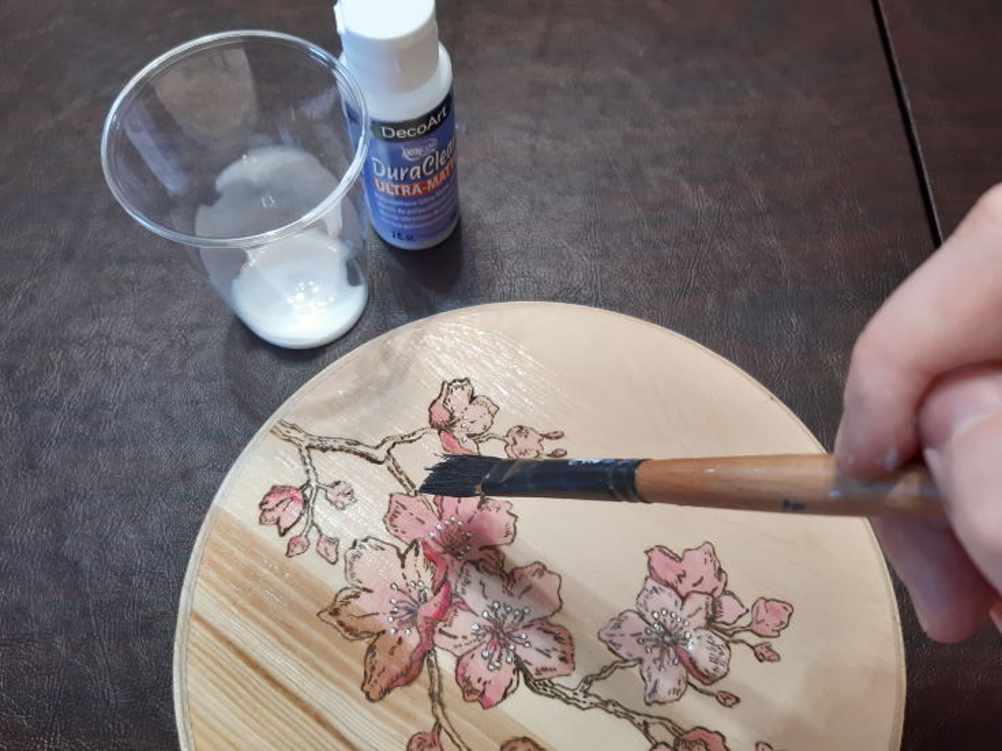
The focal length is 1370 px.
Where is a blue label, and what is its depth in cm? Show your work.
Location: (413, 176)
Endpoints: (405, 247), (421, 115)
Apparent span = sqrt((421 - 405)^2 + (247 - 115)^2) = 133 px
Actual span ≈ 3.9 cm
Distance = focal length * actual span / apparent span = 1370 * 3.9 / 133 = 40.2 cm
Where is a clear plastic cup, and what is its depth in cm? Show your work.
Location: (251, 176)
Endpoints: (180, 48), (338, 334)
Apparent span = sqrt((338 - 180)^2 + (334 - 48)^2) = 327 px
Actual span ≈ 9.9 cm
Distance = focal length * actual span / apparent span = 1370 * 9.9 / 327 = 41.5 cm
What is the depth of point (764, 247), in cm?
43.0
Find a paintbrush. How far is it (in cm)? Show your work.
Location: (695, 483)
Endpoints: (430, 474), (937, 491)
Apparent span = sqrt((937 - 430)^2 + (491 - 474)^2) = 507 px
Actual span ≈ 11.6 cm
Distance = focal length * actual span / apparent span = 1370 * 11.6 / 507 = 31.3 cm
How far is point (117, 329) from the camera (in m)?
0.419
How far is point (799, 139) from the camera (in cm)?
44.6
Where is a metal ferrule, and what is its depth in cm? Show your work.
Location: (565, 479)
Endpoints: (483, 479), (635, 480)
Apparent span = sqrt((635 - 483)^2 + (480 - 479)^2) = 152 px
Actual span ≈ 3.9 cm
Distance = focal length * actual span / apparent span = 1370 * 3.9 / 152 = 35.2 cm
